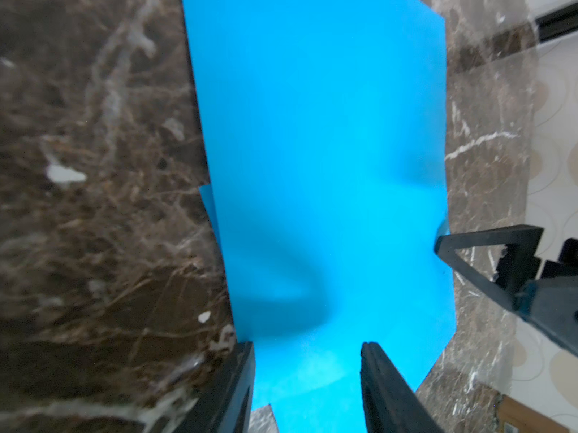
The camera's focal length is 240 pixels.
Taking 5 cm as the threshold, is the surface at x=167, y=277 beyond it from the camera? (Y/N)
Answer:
Y
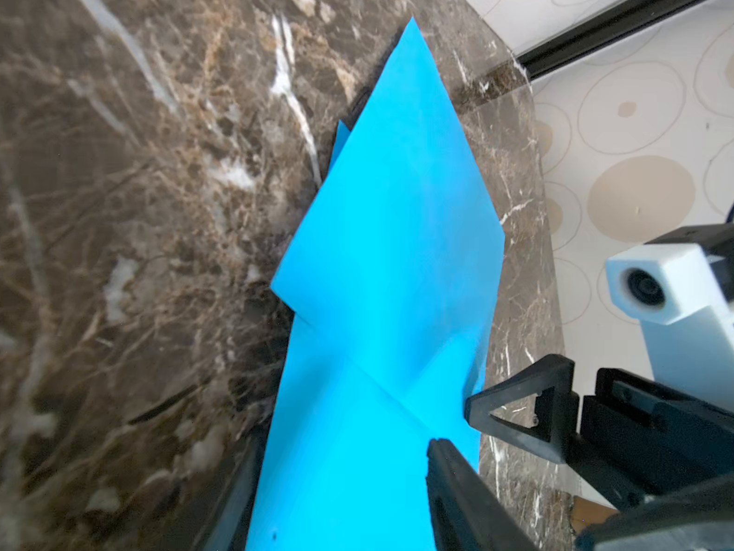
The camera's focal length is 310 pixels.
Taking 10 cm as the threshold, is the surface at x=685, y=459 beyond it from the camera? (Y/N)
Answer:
Y
